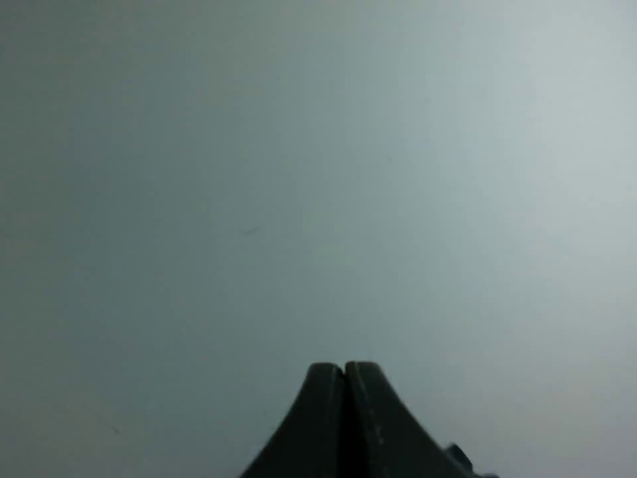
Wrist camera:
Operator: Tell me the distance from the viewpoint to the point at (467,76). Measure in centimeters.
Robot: It's roughly 33.3 centimeters from the lens.
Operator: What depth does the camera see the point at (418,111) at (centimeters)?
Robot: 32.6 centimeters or so.
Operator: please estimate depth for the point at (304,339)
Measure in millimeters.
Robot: It's about 306 millimeters away.
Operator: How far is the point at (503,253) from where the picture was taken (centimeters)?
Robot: That's 33.1 centimeters.
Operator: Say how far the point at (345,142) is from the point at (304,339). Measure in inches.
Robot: Approximately 4.1 inches.
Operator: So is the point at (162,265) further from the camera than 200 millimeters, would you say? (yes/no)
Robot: yes
